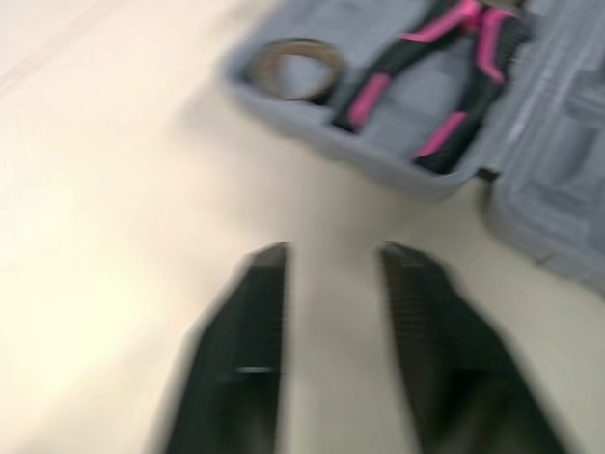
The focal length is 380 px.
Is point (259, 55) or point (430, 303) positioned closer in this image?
point (430, 303)

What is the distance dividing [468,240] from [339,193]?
2.16 inches

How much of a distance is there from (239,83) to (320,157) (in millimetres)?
51

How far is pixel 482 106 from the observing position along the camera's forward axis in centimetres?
15.9

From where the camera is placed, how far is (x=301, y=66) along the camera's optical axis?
0.184m

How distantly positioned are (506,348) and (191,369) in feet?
0.174

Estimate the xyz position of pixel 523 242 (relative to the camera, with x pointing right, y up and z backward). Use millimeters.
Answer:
(81, -6, -138)

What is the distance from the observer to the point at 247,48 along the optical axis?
18.3 cm

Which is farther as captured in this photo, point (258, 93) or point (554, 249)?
point (258, 93)

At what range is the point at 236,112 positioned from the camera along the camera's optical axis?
18.4 cm

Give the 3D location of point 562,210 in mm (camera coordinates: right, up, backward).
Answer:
(100, 7, -145)

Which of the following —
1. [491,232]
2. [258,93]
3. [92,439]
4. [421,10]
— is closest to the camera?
[92,439]

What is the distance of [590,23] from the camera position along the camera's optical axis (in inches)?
6.94

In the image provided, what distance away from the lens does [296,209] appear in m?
0.159

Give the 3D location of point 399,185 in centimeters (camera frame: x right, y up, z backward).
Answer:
(4.0, 1.7, -15.7)

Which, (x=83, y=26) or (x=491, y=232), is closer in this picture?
(x=491, y=232)

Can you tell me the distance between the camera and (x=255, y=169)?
0.169 m

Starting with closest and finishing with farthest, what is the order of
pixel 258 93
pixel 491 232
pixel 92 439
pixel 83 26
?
pixel 92 439, pixel 491 232, pixel 258 93, pixel 83 26

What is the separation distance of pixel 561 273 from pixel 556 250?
0.013 m

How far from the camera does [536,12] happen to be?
0.600 ft

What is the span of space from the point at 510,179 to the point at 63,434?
185mm

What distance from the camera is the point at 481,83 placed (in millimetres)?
164
